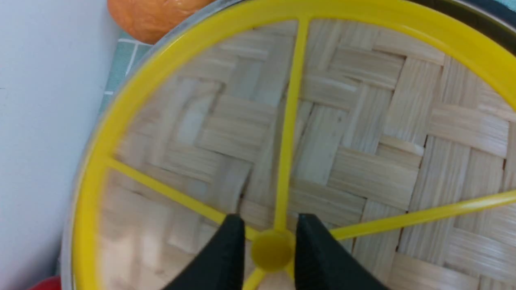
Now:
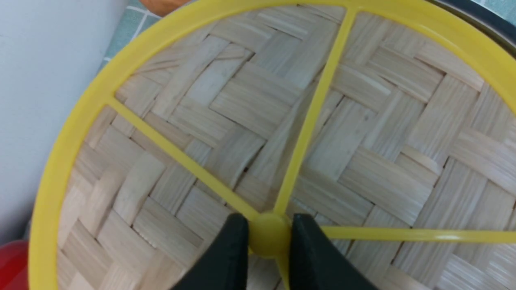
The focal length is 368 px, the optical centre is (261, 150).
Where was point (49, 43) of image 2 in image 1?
[49, 88]
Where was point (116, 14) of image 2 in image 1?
[108, 50]
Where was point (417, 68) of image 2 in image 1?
[380, 59]
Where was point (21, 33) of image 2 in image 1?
[21, 84]
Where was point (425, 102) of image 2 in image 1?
[392, 90]
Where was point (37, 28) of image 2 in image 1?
[35, 77]
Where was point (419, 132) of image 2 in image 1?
[391, 121]
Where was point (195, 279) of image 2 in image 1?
on the gripper
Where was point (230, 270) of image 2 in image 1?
on the gripper
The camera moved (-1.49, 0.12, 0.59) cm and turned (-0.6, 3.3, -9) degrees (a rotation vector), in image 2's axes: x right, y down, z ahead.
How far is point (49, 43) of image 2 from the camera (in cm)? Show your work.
Match in image 1: (49, 88)
Lens distortion: small
Without the rotation = (49, 88) rotated by (0.6, -3.3, 9) degrees = (33, 46)
Shift in x = 33 - 49 = -16 px
Pixels from centre = 33 - 261 = -228 px
Depth = (focal length * move right - pixels from centre * move ahead) / shift = (368 * (-1.49) - (-228) * 0.59) / (-16) = (-548.32 - (-134.52)) / (-16) = -413.8 / (-16) = 25.9 cm
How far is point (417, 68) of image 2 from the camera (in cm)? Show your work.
Match in image 1: (380, 59)
Lens distortion: small
Without the rotation = (380, 59) rotated by (0.6, -3.3, 9) degrees = (370, 74)
Shift in x = 370 - 417 = -47 px
Pixels from centre = 370 - 261 = 109 px
Depth = (focal length * move right - pixels from centre * move ahead) / shift = (368 * (-1.49) - 109 * 0.59) / (-47) = (-548.32 - 64.31) / (-47) = -612.63 / (-47) = 13.0 cm
